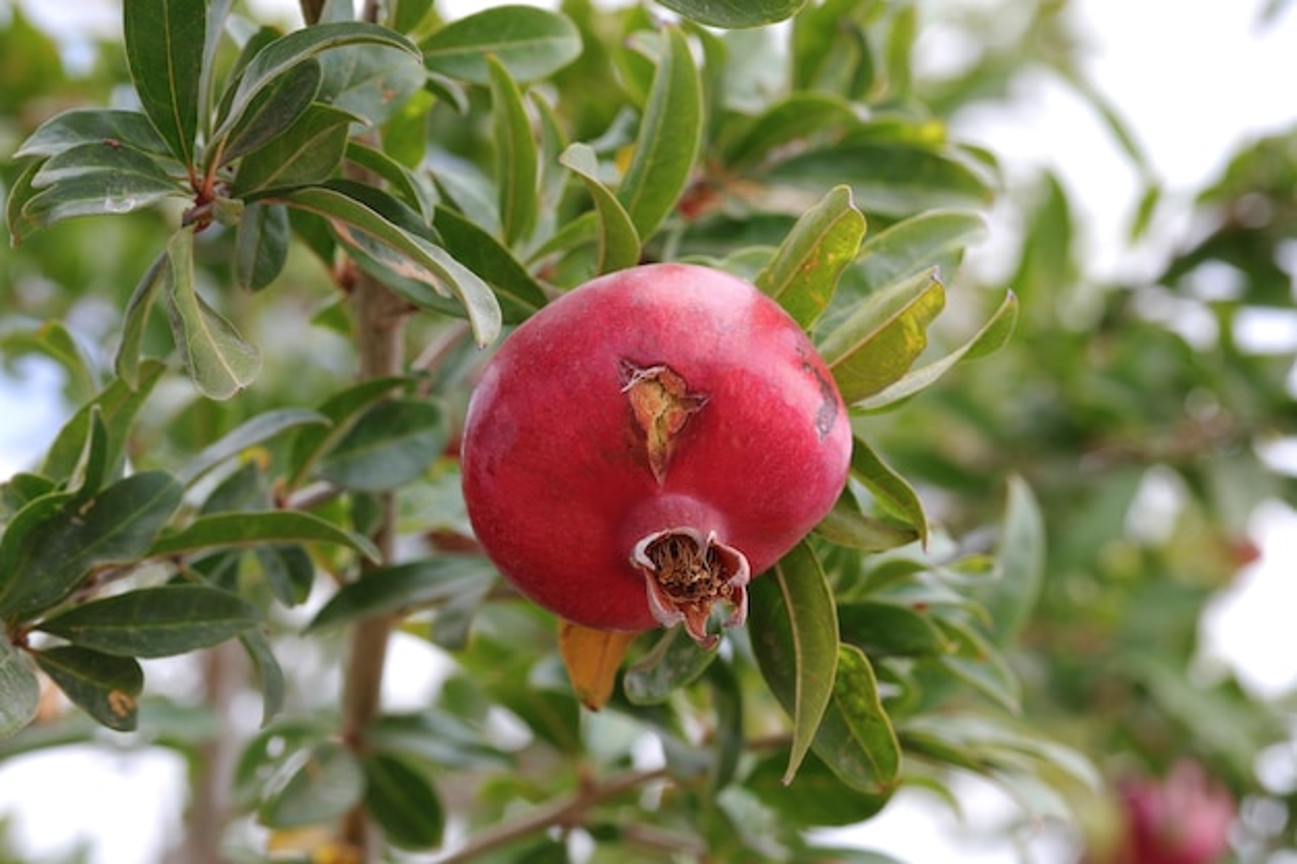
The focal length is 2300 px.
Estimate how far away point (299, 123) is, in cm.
48.0
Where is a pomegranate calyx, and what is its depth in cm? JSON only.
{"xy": [693, 581], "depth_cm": 44.6}
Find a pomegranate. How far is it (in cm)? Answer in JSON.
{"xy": [653, 450], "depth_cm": 44.2}
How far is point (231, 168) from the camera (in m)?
0.503
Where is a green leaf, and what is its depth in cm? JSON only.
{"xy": [796, 643], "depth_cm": 49.1}
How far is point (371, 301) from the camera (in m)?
0.567
